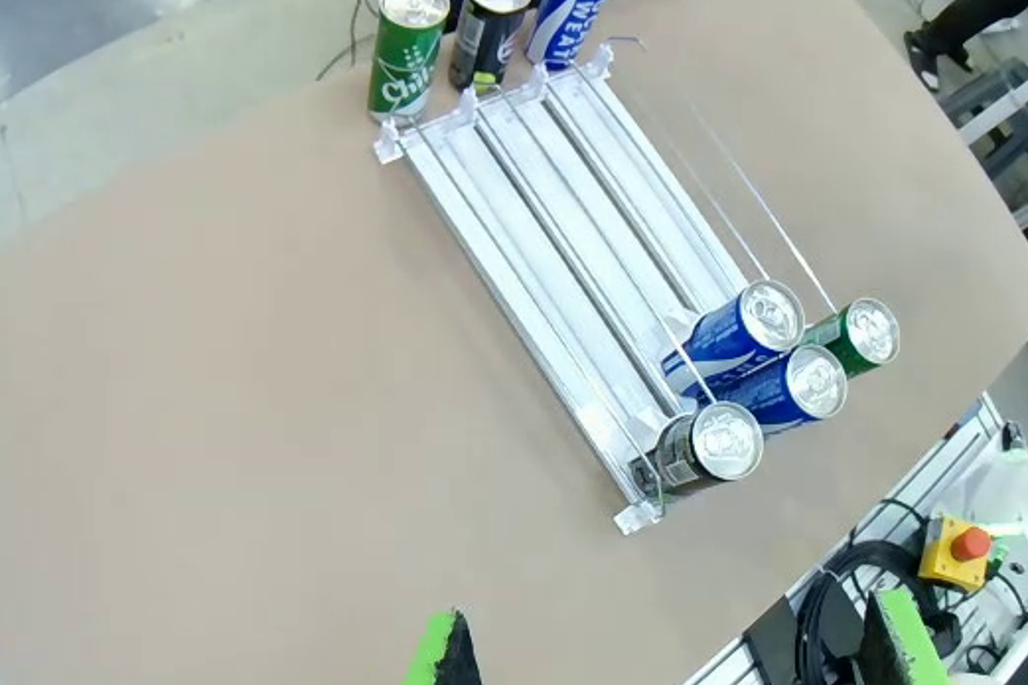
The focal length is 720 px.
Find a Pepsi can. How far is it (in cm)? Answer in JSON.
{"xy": [748, 332], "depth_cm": 47.0}
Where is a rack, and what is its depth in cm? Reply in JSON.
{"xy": [573, 220], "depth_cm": 59.4}
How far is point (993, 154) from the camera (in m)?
2.202
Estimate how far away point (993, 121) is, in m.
2.037
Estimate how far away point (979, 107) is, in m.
2.247
